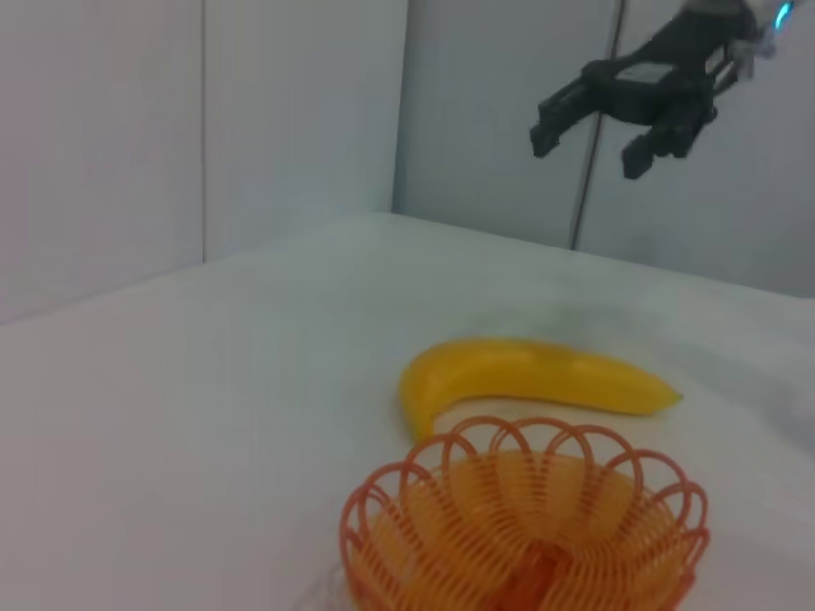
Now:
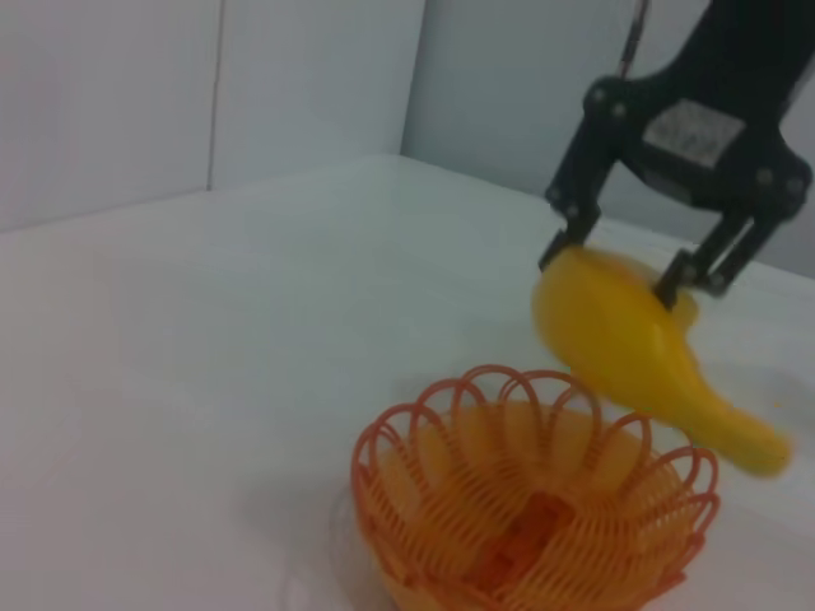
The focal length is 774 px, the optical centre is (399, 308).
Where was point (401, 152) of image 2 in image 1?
[392, 206]
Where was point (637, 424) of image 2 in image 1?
[628, 464]
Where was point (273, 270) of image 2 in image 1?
[267, 337]
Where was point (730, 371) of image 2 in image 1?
[728, 399]
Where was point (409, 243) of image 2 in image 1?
[401, 298]
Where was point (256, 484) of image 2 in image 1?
[254, 556]
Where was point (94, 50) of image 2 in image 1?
[80, 141]
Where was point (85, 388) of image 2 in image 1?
[83, 473]
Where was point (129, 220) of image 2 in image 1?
[124, 301]
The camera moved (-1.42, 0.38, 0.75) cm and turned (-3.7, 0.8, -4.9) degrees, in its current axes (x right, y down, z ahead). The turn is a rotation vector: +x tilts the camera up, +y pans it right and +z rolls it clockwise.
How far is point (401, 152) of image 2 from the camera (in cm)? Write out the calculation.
Match in image 1: (392, 206)
Lens distortion: small
Without the rotation = (392, 206) rotated by (3.7, -0.8, 4.9) degrees = (392, 154)
Parallax in x = 392 - 401 = -9 px, too small to triangulate
Depth by eye ~ 102.7 cm
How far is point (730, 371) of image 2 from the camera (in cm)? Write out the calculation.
Match in image 1: (728, 399)
Lens distortion: small
Without the rotation = (728, 399) rotated by (3.7, -0.8, 4.9) degrees = (706, 375)
Parallax in x = 706 - 730 = -24 px
Pixels from centre = 706 - 399 = 307 px
Depth = (focal length * move right - pixels from centre * move ahead) / parallax = (774 * (-1.42) - 307 * 0.75) / (-24) = (-1099.08 - 230.25) / (-24) = -1329.33 / (-24) = 55.4 cm
